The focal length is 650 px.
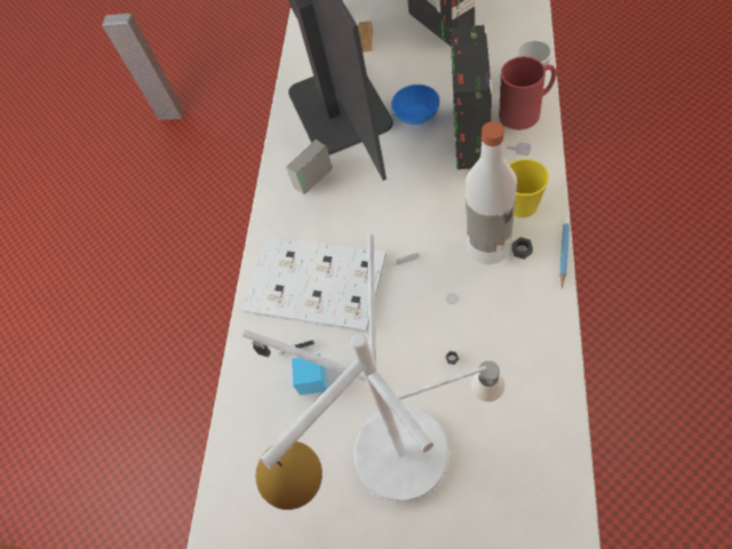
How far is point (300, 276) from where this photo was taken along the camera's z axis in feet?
3.80

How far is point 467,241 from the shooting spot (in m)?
1.13

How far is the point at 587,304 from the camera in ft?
6.09

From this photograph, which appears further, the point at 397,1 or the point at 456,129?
the point at 397,1

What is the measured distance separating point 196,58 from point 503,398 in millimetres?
2122

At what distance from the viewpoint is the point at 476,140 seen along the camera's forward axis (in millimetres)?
1161

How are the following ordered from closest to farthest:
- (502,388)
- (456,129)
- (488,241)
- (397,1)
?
(502,388), (488,241), (456,129), (397,1)

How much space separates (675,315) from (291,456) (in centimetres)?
150.2

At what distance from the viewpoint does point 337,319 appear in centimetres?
110.4

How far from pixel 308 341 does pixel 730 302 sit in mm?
1311

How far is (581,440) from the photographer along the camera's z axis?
0.96 meters

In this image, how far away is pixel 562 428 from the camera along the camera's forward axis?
0.97 meters

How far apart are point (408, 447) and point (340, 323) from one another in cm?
24.2

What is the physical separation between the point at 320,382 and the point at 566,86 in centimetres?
167.9

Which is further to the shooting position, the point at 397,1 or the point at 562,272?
the point at 397,1

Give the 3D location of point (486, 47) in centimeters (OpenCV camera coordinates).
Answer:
(20.5, -38.5, 110.3)

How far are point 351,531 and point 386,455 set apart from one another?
4.62 inches

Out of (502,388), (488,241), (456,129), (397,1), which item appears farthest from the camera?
(397,1)

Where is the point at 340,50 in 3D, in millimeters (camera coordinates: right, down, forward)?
(-41, -357, 1037)

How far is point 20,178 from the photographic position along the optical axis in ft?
7.96

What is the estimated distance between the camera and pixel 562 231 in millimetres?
1138

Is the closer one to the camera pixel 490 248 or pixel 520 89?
pixel 490 248

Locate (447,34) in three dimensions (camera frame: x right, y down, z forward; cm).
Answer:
(17.3, -50.8, 137.9)
